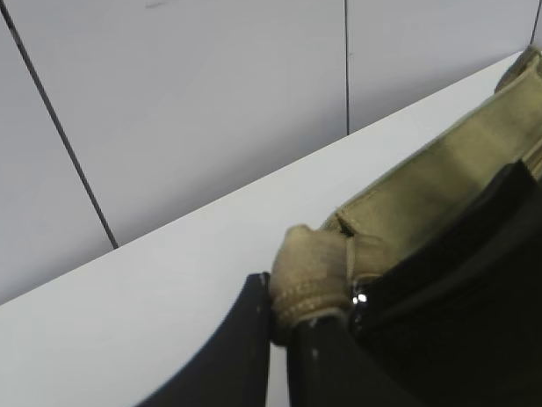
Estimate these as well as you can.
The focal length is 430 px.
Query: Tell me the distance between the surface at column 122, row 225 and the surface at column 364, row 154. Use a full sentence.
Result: Taking depth into account, the surface at column 122, row 225 and the surface at column 364, row 154 are 31.2 centimeters apart.
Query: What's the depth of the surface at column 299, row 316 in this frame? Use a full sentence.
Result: The surface at column 299, row 316 is at a depth of 9.4 centimeters.
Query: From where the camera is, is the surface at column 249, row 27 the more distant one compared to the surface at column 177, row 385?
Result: yes
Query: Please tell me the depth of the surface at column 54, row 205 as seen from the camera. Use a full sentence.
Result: The scene depth at the surface at column 54, row 205 is 44.9 centimeters.
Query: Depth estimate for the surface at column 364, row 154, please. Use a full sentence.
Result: By my estimate, the surface at column 364, row 154 is 55.9 centimeters from the camera.
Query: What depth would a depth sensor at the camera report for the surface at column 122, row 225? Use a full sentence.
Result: The range from the camera to the surface at column 122, row 225 is 50.7 centimeters.
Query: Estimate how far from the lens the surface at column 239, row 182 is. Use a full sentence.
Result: From the lens, the surface at column 239, row 182 is about 59.4 centimeters away.
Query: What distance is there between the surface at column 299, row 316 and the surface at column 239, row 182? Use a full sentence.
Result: The Euclidean distance from the surface at column 299, row 316 to the surface at column 239, row 182 measures 50.5 centimeters.
